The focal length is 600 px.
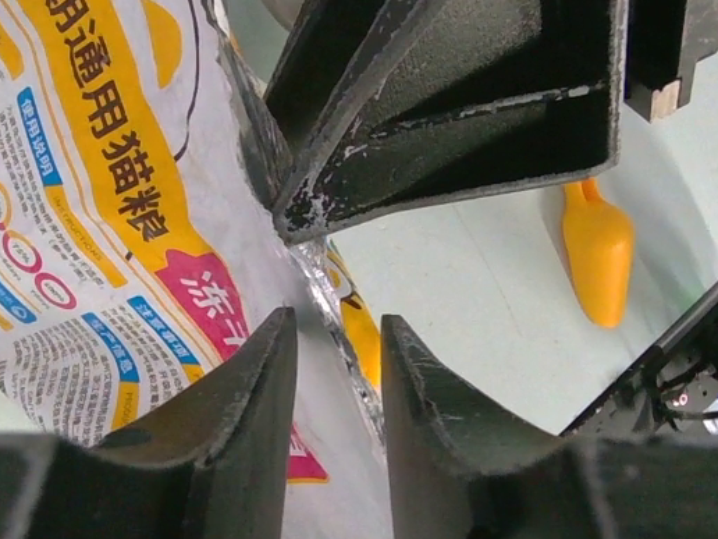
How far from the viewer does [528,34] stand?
0.396 ft

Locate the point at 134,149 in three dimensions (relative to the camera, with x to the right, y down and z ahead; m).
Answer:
(-0.066, -0.035, 0.171)

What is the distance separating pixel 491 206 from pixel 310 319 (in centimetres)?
38.1

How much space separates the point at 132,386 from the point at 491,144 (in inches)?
6.23

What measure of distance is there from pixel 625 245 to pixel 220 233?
0.446 m

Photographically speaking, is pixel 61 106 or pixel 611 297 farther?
pixel 611 297

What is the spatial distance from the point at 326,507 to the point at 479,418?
0.121 m

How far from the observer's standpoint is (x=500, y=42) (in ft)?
0.397

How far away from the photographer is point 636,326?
582 mm

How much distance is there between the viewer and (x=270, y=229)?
15.5cm

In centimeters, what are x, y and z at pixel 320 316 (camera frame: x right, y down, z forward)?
(-1.0, 1.2, 15.9)

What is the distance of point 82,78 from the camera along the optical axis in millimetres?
174

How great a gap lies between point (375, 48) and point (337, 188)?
0.033 m

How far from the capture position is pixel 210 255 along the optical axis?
0.568ft

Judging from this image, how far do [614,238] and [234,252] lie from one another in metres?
0.432

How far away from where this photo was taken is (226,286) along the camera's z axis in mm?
177

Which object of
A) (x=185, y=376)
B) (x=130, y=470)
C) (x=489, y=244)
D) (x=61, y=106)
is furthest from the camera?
(x=489, y=244)

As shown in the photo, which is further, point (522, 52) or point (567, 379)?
point (567, 379)

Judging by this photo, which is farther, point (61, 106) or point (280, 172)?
point (61, 106)

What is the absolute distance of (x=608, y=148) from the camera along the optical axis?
131 mm

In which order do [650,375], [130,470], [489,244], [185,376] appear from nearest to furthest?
1. [130,470]
2. [185,376]
3. [489,244]
4. [650,375]

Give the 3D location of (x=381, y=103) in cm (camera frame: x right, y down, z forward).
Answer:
(0.5, -3.5, 12.5)

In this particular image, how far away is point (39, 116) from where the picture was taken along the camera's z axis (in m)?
0.188
